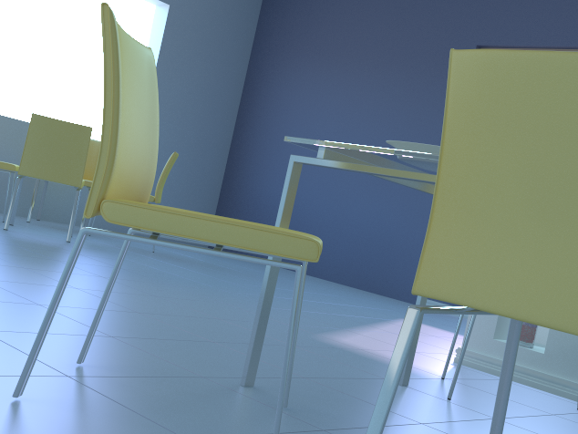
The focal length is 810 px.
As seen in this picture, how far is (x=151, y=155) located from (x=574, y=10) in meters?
4.49

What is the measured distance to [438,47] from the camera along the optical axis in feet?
20.2

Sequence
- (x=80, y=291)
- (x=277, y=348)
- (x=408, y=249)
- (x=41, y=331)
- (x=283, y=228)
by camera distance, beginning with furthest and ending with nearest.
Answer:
(x=408, y=249), (x=80, y=291), (x=277, y=348), (x=283, y=228), (x=41, y=331)

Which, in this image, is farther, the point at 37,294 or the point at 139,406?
the point at 37,294

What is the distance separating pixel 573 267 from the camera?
105 cm

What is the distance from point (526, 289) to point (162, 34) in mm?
6282

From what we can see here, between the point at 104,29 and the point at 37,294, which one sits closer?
the point at 104,29

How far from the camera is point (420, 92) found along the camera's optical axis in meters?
6.21

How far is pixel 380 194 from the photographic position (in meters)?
6.33

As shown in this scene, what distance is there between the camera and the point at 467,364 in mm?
3072

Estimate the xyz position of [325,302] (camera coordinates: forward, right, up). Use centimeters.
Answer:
(457, 21, -48)

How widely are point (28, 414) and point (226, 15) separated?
6430 mm

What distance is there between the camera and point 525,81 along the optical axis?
3.55 ft

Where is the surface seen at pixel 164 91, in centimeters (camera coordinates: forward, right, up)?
(707, -106, 108)

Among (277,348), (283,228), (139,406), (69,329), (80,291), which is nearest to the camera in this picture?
(139,406)

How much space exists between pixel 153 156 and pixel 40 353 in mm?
506

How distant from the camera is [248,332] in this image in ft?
9.11

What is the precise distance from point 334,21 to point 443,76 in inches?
52.6

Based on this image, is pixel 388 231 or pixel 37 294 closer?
pixel 37 294

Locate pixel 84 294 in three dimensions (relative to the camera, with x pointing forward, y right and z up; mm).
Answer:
(2878, -711, -269)

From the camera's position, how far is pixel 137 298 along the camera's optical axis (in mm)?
3047

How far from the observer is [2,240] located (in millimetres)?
4185

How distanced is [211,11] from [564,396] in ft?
17.7
